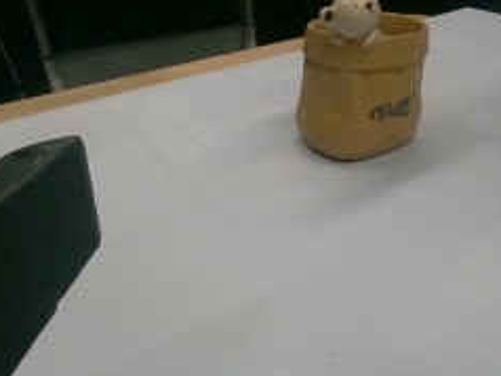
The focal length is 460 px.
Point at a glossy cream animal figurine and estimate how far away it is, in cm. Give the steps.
Pixel: (350, 17)
Edges: (335, 0), (375, 40)
Apparent size = √((375 − 335)² + (40 − 0)²) = 57 px
Actual size ≈ 3.1 cm
Depth = focal length × actual size ÷ apparent size = 460 × 3.1 ÷ 57 = 25.0 cm
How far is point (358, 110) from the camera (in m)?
0.271
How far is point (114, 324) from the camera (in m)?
0.185
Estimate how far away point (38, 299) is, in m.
0.070
